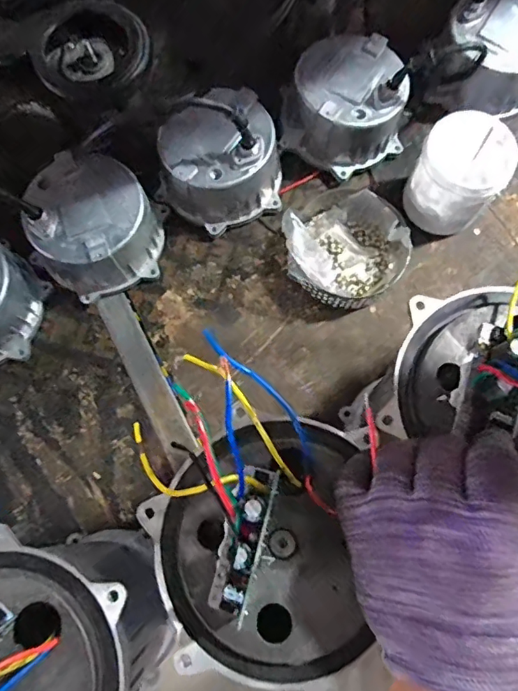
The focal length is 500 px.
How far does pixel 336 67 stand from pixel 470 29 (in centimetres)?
18.9

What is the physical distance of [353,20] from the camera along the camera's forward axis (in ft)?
2.115

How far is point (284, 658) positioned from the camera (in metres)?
0.278

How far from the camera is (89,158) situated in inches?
21.99

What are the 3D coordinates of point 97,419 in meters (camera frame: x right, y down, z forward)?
(-0.182, 0.084, 0.568)

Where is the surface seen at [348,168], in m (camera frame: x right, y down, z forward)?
(0.112, -0.221, 0.628)

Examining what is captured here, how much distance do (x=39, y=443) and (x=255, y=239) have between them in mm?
346

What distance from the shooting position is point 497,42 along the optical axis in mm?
607

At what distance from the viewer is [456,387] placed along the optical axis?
1.051ft

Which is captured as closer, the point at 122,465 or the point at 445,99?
the point at 122,465

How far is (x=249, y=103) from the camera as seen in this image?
0.575 meters

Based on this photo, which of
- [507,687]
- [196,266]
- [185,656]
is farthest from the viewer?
[196,266]

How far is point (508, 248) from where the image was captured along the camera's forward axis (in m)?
0.624

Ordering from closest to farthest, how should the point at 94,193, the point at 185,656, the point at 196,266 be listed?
the point at 185,656
the point at 94,193
the point at 196,266

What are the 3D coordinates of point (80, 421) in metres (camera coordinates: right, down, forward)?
(-0.201, 0.086, 0.568)

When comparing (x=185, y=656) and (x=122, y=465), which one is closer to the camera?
(x=185, y=656)

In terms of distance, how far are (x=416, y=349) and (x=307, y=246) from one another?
0.892 ft

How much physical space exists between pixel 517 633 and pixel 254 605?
0.441 ft

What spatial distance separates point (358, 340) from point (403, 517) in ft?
1.165

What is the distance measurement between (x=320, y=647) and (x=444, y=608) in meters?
0.084

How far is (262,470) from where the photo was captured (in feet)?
1.001

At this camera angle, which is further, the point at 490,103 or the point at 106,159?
the point at 490,103

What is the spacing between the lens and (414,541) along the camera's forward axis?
236 millimetres
